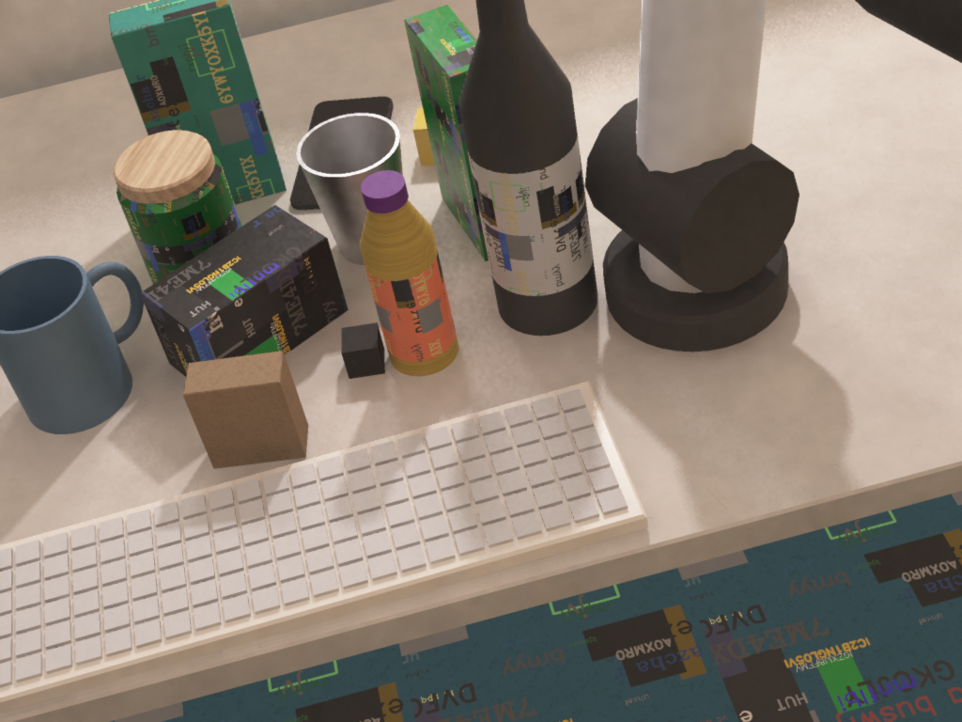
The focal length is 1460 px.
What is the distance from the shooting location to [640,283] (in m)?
1.048

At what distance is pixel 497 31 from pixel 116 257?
17.79 inches

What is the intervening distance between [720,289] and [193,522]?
15.39 inches

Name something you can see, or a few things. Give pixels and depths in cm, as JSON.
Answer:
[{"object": "box", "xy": [246, 410], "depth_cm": 98.8}, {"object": "mug", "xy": [68, 350], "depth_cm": 102.8}]

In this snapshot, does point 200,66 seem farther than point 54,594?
Yes

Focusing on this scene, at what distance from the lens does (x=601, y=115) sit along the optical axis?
1260 millimetres

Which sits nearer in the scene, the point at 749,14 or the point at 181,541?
the point at 749,14

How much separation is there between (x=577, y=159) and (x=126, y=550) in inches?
15.76

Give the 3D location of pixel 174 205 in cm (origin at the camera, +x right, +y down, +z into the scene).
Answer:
(-22.8, -11.6, 108.7)

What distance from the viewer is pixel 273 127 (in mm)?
1323

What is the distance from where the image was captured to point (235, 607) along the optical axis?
3.007ft

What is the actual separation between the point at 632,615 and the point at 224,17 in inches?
42.28

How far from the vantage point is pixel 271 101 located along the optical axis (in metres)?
1.354

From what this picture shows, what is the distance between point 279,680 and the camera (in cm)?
193.7

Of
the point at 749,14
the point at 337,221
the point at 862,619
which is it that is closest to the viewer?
the point at 749,14

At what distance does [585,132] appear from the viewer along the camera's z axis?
1.246m

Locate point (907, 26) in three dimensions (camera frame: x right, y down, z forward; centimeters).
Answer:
(25.4, -19.9, 87.0)

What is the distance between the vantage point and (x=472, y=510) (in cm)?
94.4
